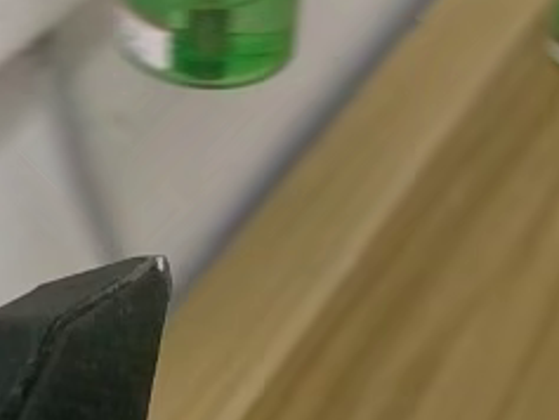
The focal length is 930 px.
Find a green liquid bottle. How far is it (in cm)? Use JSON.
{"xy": [204, 17], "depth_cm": 20.0}
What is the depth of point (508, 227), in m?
0.44
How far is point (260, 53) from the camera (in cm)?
21.5
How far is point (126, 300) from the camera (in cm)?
8.8
